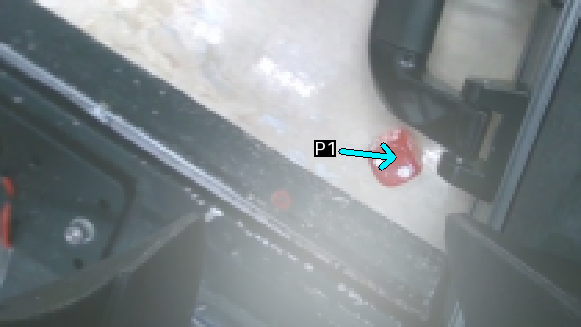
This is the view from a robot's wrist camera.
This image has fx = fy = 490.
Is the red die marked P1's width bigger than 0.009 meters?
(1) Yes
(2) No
(1) Yes
